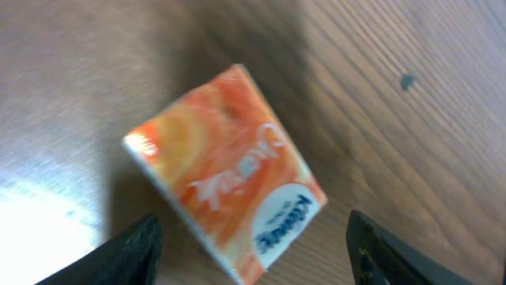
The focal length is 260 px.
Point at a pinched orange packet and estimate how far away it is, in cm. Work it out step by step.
Location: (215, 151)
Edges: (179, 99), (290, 242)
Size in pixels = sqrt((290 - 179)^2 + (242 - 99)^2) = 181 px
Actual size: about 6.9 cm
Depth = focal length * actual size / size in pixels = 260 * 6.9 / 181 = 9.9 cm
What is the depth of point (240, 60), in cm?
12.9
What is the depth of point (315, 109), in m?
0.15
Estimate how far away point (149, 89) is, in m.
0.11
